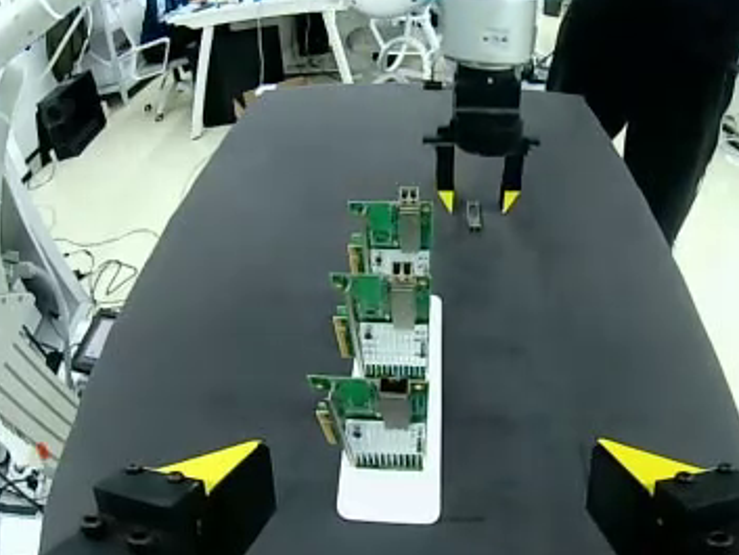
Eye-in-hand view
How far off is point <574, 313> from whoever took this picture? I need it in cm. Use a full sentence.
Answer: Point <574, 313> lies at roughly 41.6 cm from the camera.
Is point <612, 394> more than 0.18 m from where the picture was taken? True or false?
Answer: true
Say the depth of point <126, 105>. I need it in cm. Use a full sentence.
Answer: Measured from the camera, point <126, 105> is 323.2 cm away.
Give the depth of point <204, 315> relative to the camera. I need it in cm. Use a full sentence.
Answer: Relative to the camera, point <204, 315> sits at a depth of 46.9 cm.
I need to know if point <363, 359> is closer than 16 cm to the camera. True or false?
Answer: false
